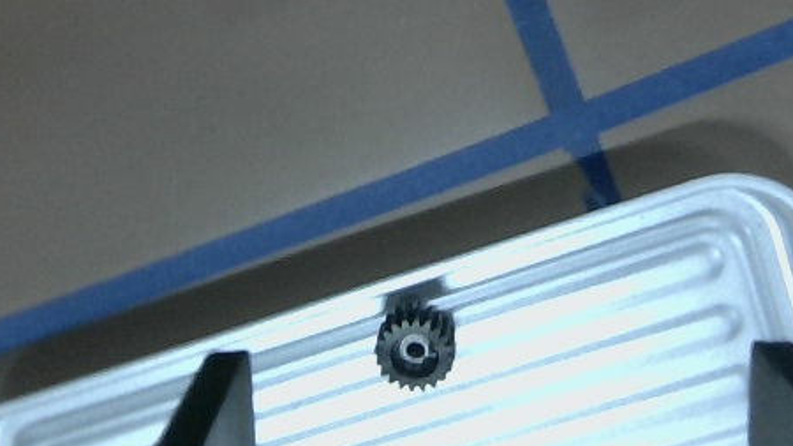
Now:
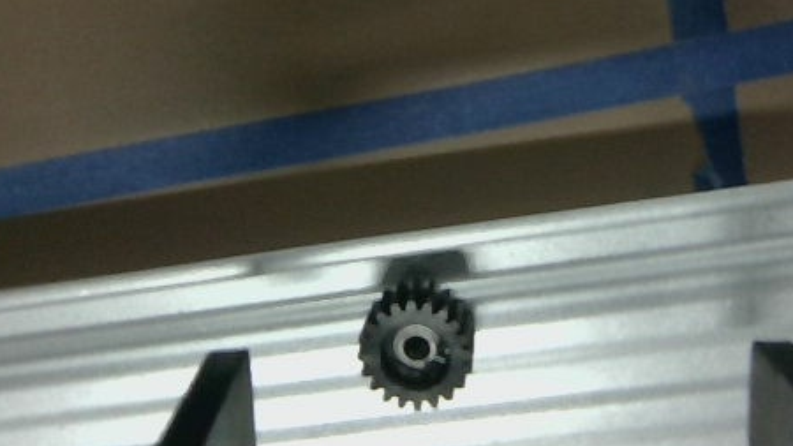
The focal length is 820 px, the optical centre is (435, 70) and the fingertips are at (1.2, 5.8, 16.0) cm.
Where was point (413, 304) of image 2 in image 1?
[406, 322]
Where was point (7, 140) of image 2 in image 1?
[109, 259]
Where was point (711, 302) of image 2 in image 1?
[614, 281]
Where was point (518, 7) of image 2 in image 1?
[439, 110]
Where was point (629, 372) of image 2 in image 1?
[568, 339]
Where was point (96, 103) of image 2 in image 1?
[164, 224]
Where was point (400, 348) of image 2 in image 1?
[404, 352]
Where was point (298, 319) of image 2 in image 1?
[332, 344]
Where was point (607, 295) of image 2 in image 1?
[541, 289]
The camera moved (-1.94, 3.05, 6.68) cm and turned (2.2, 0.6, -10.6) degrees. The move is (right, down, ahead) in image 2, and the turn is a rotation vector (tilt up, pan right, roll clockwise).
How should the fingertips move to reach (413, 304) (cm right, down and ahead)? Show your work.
Same point in image 1: (406, 322)
Lens distortion: small
Without the rotation = (406, 322) rotated by (-2.2, -0.6, 10.6) degrees = (348, 346)
Disparity in x = 348 - 413 = -65 px
Pixels from centre = 348 - 435 = -87 px
Depth = (focal length × move right - pixels from centre × move ahead) / disparity = (820 × (-1.94) - (-87) × 6.68) / (-65) = (-1590.8 - (-581.16)) / (-65) = -1009.64 / (-65) = 15.5 cm
Right of the camera = (x - centre x) × depth / focal length = (413 - 435) × 15.5 / 820 = -0.4 cm
Down from the camera = (y - centre y) × depth / focal length = (304 - 70) × 15.5 / 820 = 4.4 cm
Offset = (right, down, depth) - fingertips = (-0.4, 4.4, 15.5) - (1.2, 5.8, 16.0) = (-1.6, -1.4, -0.5) cm
Would the fingertips close on that exact spot? maybe
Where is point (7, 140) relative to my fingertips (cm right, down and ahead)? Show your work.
Same point in image 1: (109, 259)
Lens distortion: small
Without the rotation = (109, 259) rotated by (-2.2, -0.6, 10.6) degrees = (64, 228)
Disparity in y = 228 - 140 = 88 px
Pixels from centre = 228 - 70 = 158 px
Depth = (focal length × move down - pixels from centre × move ahead) / disparity = (820 × 3.05 - 158 × 6.68) / 88 = (2501 - 1055.44) / 88 = 1445.56 / 88 = 16.4 cm
Right of the camera = (x - centre x) × depth / focal length = (7 - 435) × 16.4 / 820 = -8.6 cm
Down from the camera = (y - centre y) × depth / focal length = (140 - 70) × 16.4 / 820 = 1.4 cm
Offset = (right, down, depth) - fingertips = (-8.6, 1.4, 16.4) - (1.2, 5.8, 16.0) = (-9.8, -4.4, 0.4) cm
Would the fingertips close on that exact spot? no
